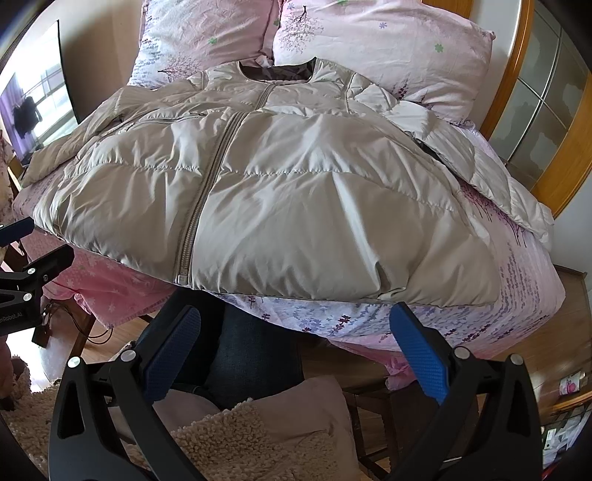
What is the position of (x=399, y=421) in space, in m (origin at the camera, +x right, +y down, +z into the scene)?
(0.199, 0.346, 0.296)

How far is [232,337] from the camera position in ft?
1.092

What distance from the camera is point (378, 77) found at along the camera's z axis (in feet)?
1.293

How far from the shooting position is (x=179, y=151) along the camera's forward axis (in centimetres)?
18.4

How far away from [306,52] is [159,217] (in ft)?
1.649

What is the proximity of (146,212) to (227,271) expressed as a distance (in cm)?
8.6

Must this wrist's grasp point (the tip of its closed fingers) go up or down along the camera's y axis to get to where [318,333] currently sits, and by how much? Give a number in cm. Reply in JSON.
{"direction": "down", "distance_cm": 6.7}

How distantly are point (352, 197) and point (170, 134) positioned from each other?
0.203 meters

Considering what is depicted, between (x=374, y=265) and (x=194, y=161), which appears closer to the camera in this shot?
(x=374, y=265)

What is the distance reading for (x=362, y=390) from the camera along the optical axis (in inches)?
21.87

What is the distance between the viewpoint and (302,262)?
13.2 centimetres

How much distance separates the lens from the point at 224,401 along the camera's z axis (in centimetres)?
24.7

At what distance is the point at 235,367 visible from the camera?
0.964ft

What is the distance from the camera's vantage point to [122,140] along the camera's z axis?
7.24 inches

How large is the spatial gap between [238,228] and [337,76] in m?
0.440

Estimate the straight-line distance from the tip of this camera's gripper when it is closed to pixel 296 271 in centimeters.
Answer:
1.9

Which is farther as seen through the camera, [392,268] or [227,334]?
[227,334]

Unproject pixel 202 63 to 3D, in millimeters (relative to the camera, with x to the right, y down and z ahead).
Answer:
(-235, -447, 411)

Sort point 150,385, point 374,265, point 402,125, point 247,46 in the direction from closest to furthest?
point 150,385 < point 374,265 < point 402,125 < point 247,46

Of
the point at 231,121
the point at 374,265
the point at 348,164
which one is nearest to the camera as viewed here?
the point at 374,265

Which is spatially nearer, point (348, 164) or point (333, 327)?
point (348, 164)

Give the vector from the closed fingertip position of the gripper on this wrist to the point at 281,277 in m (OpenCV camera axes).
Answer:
(-0.009, -0.015, 0.002)

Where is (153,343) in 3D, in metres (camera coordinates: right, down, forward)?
(-0.054, 0.040, 0.068)

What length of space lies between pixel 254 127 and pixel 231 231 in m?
0.122

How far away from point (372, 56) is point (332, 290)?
1.689 feet

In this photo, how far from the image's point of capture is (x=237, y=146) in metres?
0.189

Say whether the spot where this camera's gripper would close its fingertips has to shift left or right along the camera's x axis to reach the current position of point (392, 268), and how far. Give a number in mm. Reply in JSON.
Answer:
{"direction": "right", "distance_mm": 57}
